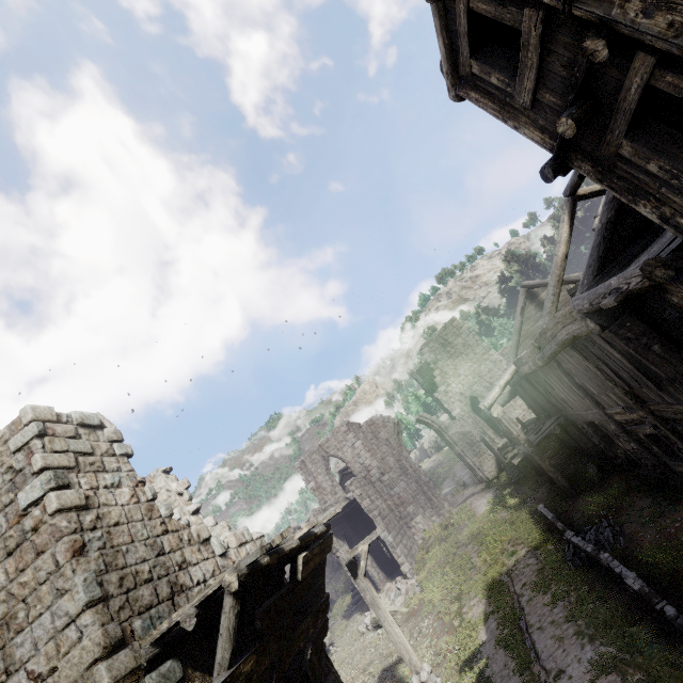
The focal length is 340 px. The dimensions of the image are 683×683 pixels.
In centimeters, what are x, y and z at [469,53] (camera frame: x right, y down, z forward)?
(212, -479, 569)

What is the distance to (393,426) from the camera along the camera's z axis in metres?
28.3

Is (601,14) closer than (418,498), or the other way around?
(601,14)

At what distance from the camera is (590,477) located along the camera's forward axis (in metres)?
14.3

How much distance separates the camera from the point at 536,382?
597 inches

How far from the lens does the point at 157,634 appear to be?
553 centimetres

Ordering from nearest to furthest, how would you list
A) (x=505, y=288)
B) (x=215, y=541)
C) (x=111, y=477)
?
(x=111, y=477) < (x=215, y=541) < (x=505, y=288)

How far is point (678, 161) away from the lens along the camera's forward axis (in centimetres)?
431

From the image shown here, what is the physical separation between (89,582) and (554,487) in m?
18.1

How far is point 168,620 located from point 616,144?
9892mm

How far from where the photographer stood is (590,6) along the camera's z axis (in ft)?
12.3

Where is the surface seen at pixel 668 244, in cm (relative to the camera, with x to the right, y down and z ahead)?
(559, -165, 584)

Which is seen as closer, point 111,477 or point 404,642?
point 111,477

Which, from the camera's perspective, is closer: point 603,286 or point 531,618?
point 603,286

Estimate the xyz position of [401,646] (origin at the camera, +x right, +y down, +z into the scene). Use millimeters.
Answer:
(1746, 8824, 9891)

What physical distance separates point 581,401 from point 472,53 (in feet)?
37.4

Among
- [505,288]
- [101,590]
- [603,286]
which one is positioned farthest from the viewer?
[505,288]

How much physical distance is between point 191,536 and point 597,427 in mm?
14403

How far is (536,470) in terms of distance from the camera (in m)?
19.0

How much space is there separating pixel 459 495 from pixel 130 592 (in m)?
26.2

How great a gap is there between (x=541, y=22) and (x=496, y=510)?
20.9 metres

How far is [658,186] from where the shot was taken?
4.73 meters

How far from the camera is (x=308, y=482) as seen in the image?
2902 cm
